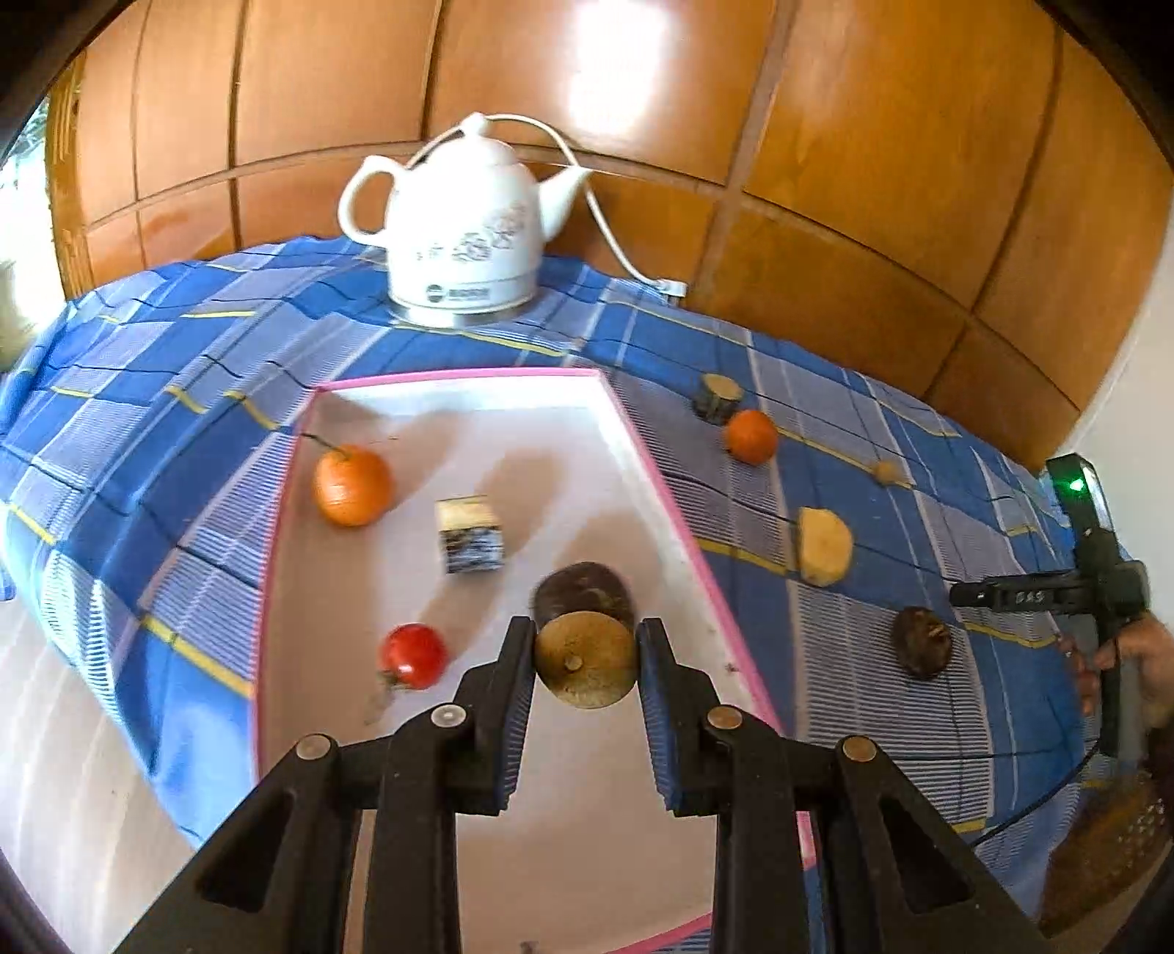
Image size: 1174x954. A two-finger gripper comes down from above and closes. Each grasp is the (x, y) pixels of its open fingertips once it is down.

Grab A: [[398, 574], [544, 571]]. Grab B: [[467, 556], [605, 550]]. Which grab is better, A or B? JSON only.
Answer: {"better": "A", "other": "finger_hits_object"}

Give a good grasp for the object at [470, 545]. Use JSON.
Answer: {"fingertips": [[418, 557], [518, 546]]}

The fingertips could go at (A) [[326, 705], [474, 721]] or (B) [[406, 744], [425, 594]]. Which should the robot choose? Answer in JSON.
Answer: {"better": "B", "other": "slips"}

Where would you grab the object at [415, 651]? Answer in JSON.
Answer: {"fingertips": [[360, 682], [472, 649]]}

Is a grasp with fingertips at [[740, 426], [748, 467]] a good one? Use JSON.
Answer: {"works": true}

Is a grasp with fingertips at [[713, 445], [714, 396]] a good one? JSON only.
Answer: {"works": false, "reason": "slips"}

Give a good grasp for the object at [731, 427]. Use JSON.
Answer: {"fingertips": [[714, 420], [781, 473]]}

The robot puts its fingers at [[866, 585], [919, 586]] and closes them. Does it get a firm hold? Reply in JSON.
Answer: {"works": false, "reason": "misses"}

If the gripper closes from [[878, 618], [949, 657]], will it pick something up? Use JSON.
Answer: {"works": true}

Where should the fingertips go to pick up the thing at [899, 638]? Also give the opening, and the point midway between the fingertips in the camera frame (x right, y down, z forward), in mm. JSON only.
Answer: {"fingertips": [[912, 597], [919, 706]], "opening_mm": 83, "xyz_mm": [206, 84, 214]}

